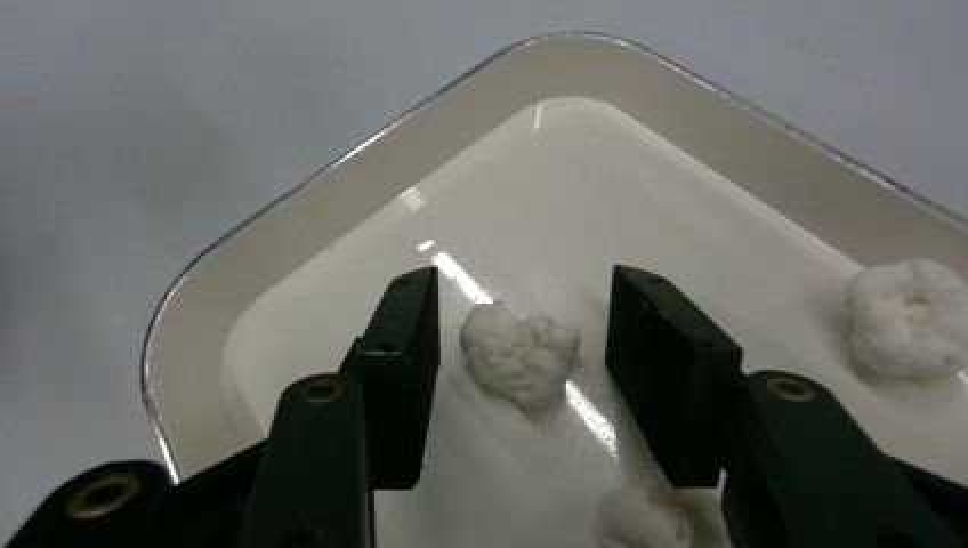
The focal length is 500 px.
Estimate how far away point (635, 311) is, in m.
0.083
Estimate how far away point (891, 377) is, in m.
0.096
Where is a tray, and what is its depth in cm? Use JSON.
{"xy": [583, 163], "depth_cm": 14.1}
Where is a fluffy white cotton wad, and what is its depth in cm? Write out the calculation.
Location: (519, 350)
Edges: (462, 332), (566, 373)
Span in pixels = sqrt((566 - 462)**2 + (373 - 332)**2) = 112 px
True span ~ 2.3 cm
Depth = focal length * true span / span in pixels = 500 * 2.3 / 112 = 10.3 cm
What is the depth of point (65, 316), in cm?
14.5
